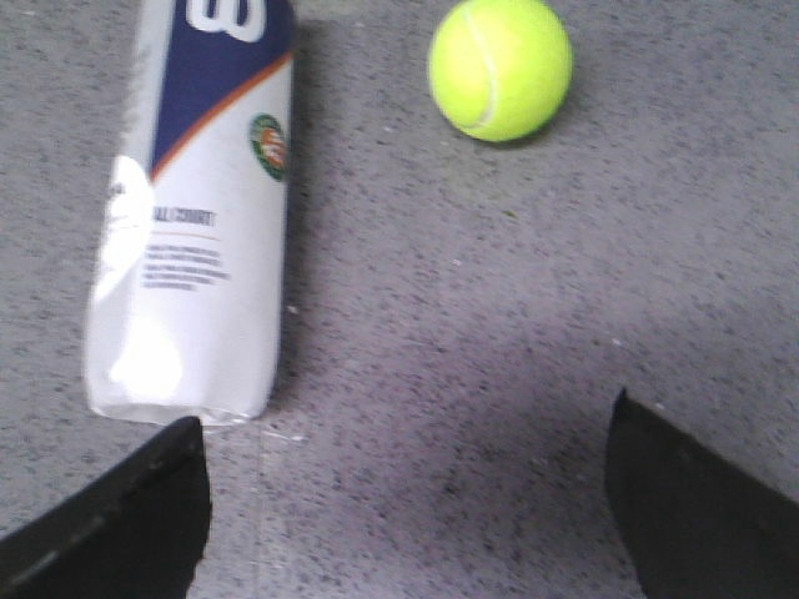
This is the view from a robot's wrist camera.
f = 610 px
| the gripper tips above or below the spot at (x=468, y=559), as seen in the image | above |
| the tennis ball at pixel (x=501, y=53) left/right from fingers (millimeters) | right by 42 |
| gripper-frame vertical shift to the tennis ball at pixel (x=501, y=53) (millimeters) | up by 71 |
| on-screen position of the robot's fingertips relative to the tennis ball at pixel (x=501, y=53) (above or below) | below |
